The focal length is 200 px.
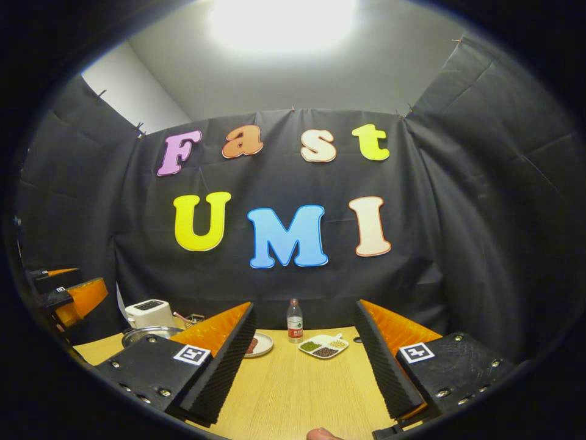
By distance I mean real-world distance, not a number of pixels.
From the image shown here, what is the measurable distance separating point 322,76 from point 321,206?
204.2cm

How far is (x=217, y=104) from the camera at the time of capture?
2.121 m

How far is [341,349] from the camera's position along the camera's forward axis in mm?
532

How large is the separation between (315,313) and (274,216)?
1.768 ft

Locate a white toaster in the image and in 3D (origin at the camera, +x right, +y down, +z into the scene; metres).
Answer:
[149, 313], at (-0.555, 0.394, 0.513)

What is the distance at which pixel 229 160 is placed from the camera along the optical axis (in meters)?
0.986

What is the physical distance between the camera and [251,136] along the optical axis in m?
1.007

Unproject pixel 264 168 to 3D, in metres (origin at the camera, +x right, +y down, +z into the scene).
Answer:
(-0.149, -0.297, 0.956)

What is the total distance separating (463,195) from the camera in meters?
0.578

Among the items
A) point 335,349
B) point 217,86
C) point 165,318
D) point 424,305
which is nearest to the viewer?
point 335,349

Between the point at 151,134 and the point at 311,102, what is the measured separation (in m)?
2.030

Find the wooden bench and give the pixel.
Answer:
(302, 391)

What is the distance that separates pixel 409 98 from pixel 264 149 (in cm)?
231.4

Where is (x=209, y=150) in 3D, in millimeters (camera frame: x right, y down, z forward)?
(-496, -465, 1009)

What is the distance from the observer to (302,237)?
866 mm

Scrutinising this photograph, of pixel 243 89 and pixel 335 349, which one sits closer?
pixel 335 349

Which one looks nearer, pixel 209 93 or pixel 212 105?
pixel 209 93

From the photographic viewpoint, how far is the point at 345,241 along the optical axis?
0.844 m

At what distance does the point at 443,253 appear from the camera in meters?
0.670

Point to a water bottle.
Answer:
[293,320]
